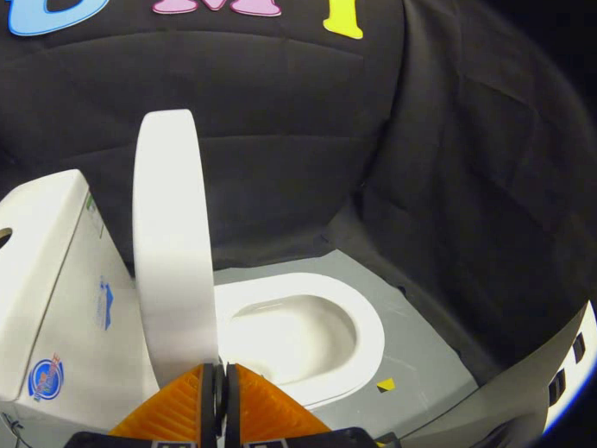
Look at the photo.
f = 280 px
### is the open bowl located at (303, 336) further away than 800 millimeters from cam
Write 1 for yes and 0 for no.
0

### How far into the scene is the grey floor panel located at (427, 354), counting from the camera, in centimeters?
Its depth is about 89.3 centimeters.

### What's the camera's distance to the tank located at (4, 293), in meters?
I'd say 0.107 meters.

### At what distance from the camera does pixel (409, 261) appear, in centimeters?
About 117.2 centimeters.

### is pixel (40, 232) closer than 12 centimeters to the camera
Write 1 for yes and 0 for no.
0

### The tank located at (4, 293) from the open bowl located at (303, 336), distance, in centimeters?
About 59.9 centimeters apart.

